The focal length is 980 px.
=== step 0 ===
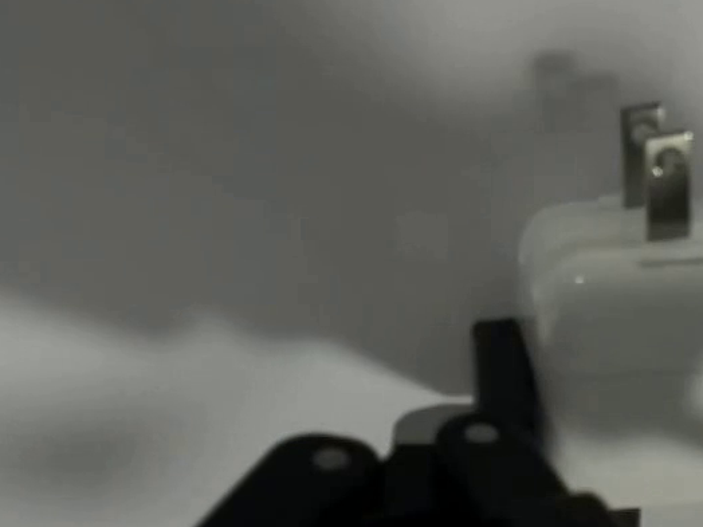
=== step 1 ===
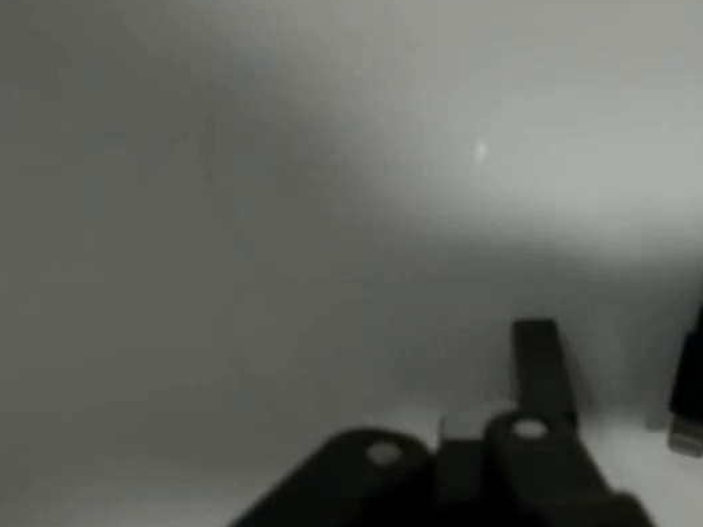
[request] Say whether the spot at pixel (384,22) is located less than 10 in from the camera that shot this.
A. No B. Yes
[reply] B
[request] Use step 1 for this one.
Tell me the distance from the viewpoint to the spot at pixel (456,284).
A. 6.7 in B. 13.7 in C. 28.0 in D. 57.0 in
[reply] A
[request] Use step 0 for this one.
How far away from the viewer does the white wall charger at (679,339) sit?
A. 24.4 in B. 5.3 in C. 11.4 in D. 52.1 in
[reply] B
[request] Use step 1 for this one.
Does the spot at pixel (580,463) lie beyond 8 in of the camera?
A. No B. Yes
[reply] A
